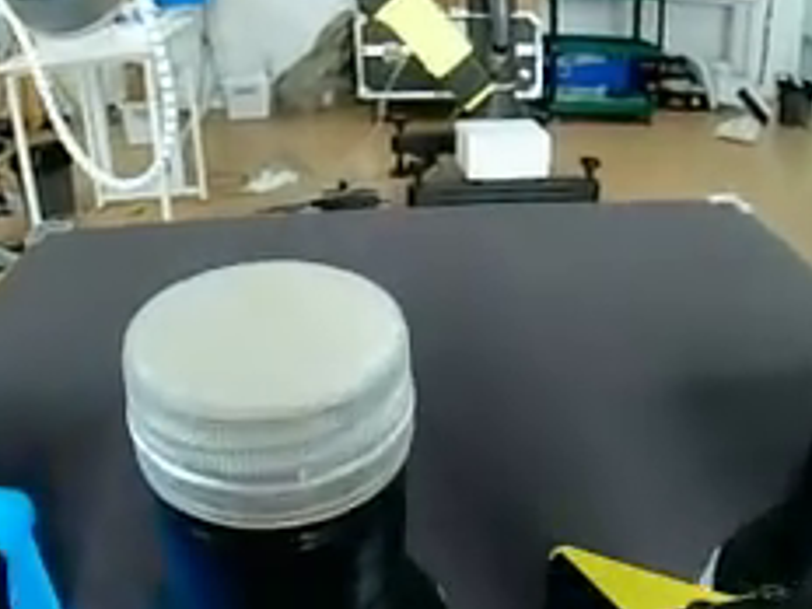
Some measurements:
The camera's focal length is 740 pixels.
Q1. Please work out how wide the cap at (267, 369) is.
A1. 0.036 m

